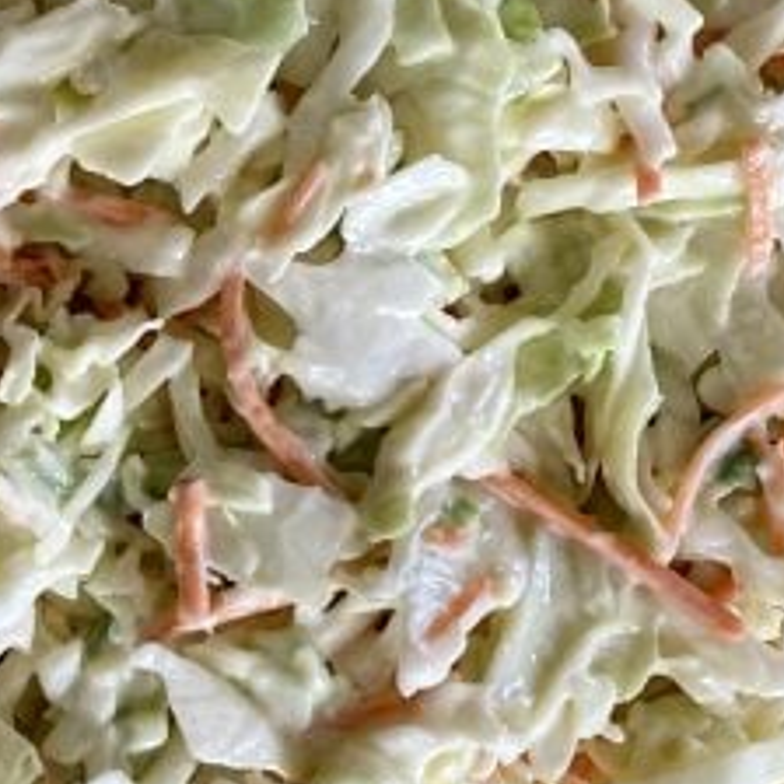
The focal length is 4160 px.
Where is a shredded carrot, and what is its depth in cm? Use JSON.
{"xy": [614, 551], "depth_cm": 55.7}
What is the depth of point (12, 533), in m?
0.548
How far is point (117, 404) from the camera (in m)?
0.546
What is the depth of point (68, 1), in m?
0.542
